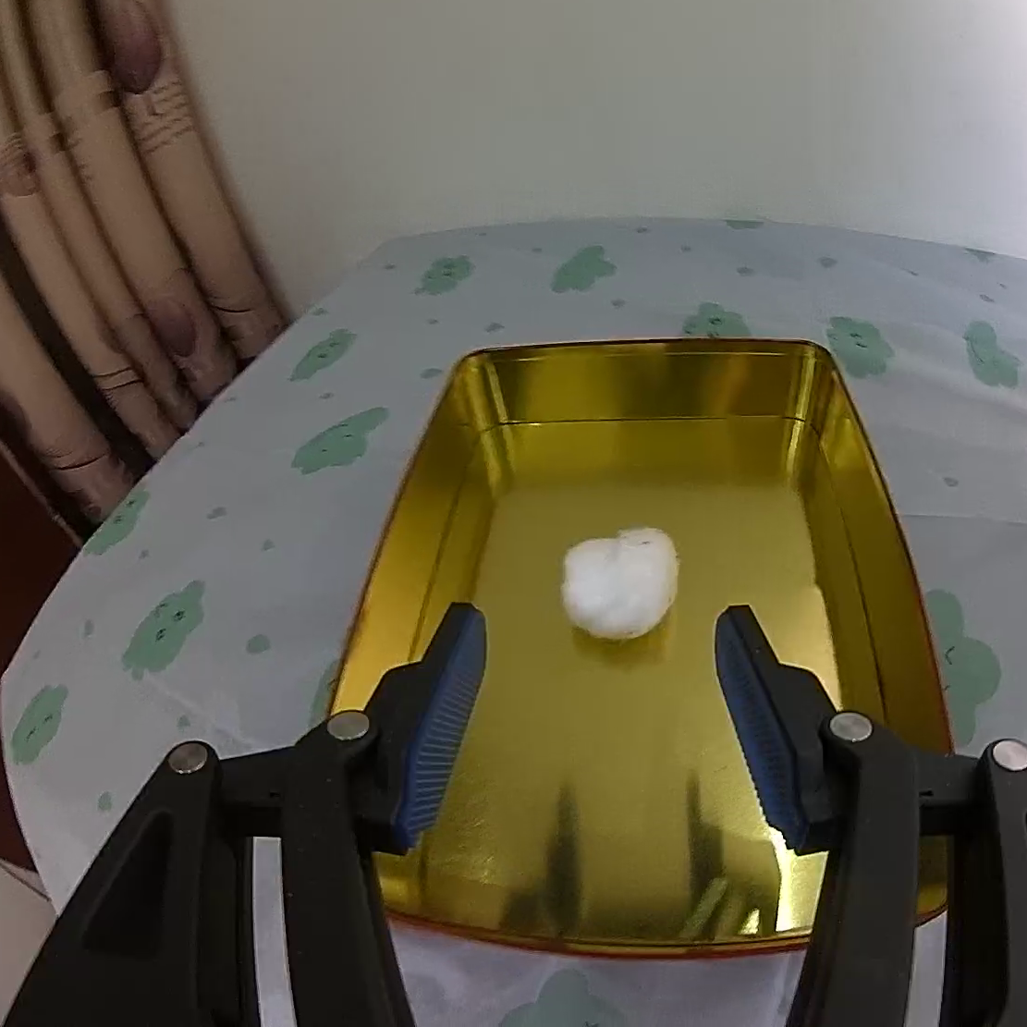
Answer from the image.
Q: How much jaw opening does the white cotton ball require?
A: ~4.2 centimeters
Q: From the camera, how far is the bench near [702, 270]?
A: ~40.0 centimeters
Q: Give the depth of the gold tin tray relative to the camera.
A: ~22.0 centimeters
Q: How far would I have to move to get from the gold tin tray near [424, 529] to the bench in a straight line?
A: ~28.8 centimeters
